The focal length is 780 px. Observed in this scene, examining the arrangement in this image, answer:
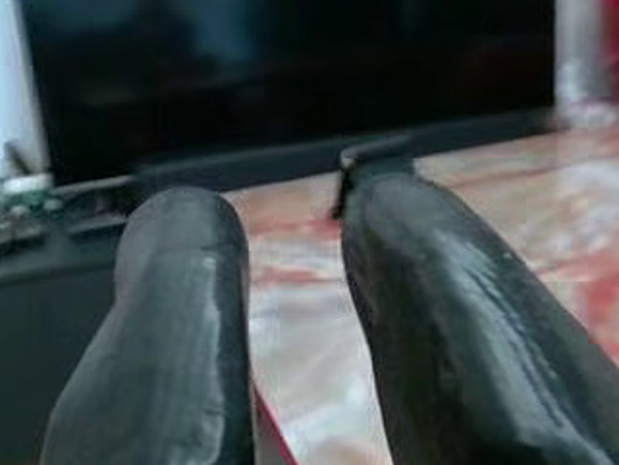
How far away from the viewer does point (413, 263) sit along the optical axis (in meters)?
0.08

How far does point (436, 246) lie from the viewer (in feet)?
0.25

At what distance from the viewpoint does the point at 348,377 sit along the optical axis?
45.8 cm

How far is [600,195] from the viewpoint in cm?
75.3

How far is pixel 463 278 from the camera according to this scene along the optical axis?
7.1cm

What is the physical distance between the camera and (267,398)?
17.47 inches

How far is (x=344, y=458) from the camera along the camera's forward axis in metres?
0.38

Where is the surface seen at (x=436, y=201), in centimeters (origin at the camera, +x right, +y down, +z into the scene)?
(1.4, -0.3, 8.8)

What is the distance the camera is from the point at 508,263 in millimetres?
76

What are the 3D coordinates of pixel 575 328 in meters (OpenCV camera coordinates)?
(0.023, 0.008, 0.072)

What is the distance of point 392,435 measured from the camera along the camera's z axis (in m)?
0.09
